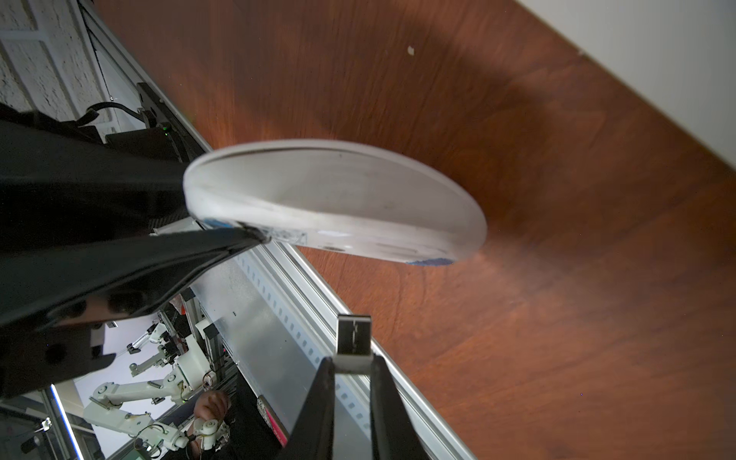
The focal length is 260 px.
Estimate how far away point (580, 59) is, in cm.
7.5
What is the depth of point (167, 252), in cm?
8.8
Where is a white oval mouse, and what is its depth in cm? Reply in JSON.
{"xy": [331, 195], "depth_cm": 7.6}
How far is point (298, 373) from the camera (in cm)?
35.0
